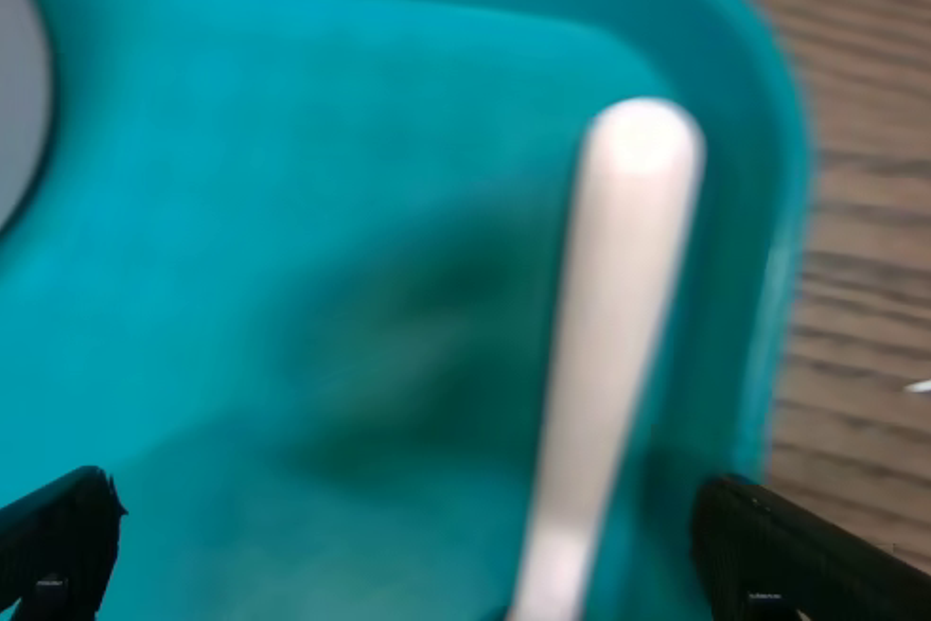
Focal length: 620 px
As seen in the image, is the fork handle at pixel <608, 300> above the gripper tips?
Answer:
yes
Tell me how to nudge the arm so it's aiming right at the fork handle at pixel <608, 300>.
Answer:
right 0.039 metres, then up 0.018 metres
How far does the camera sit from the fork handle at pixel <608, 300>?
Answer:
~0.118 metres
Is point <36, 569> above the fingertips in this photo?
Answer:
no
